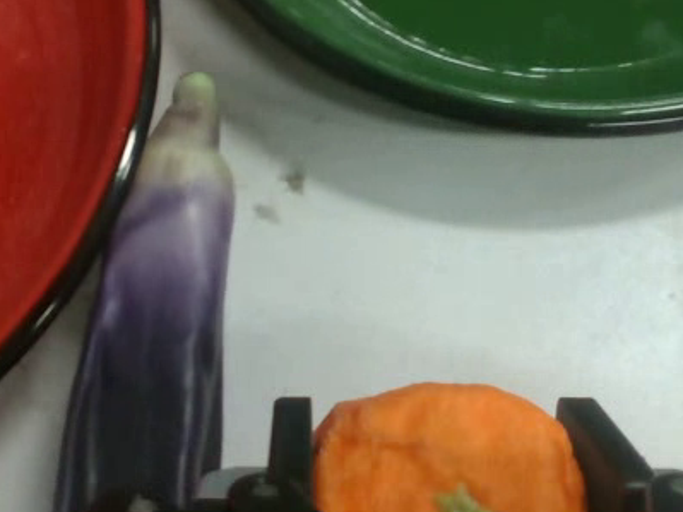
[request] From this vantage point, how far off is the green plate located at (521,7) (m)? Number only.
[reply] 0.280
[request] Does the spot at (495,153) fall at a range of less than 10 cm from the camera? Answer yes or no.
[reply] no
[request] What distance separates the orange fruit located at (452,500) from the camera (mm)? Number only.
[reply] 156
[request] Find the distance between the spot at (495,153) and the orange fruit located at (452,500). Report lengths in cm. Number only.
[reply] 13.0
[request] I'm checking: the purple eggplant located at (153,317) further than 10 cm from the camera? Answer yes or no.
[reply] yes
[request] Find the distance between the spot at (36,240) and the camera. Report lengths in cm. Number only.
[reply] 25.6
